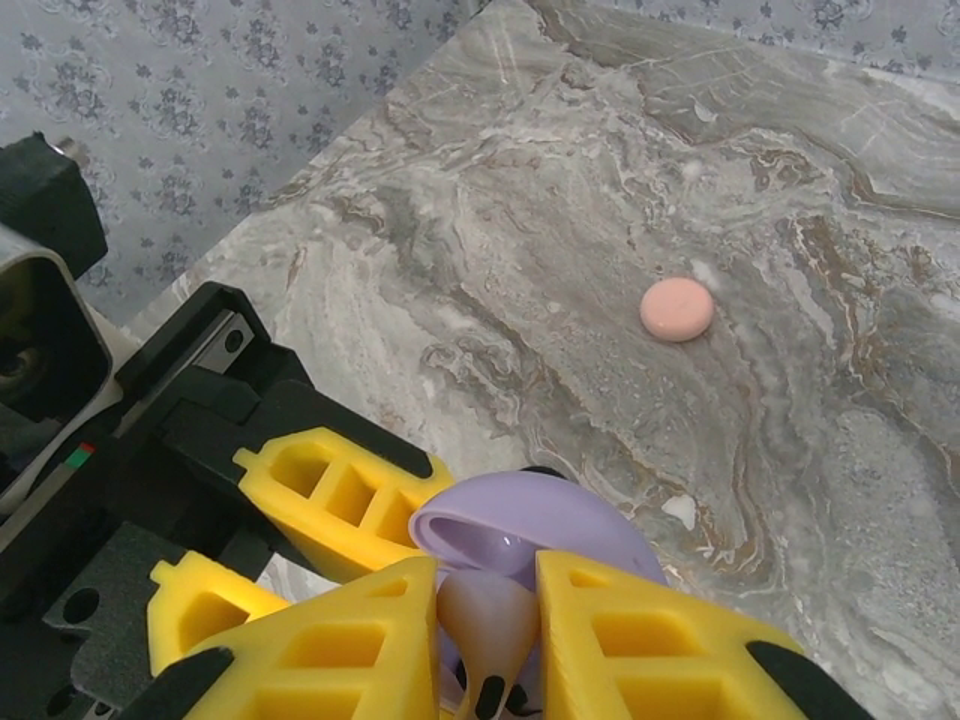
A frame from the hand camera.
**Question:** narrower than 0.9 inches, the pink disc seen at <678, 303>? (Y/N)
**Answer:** N

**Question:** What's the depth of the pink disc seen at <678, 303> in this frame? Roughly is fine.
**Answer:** 0.41 meters

